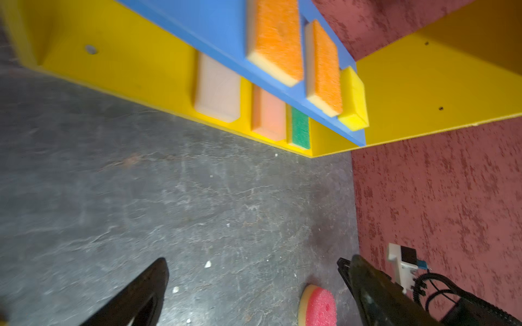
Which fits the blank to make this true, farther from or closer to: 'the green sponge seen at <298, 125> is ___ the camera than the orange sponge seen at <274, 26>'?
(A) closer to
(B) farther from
(B) farther from
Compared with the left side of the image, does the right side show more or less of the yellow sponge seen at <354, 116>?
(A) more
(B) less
(A) more
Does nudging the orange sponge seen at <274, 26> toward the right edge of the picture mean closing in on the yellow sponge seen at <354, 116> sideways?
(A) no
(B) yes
(B) yes
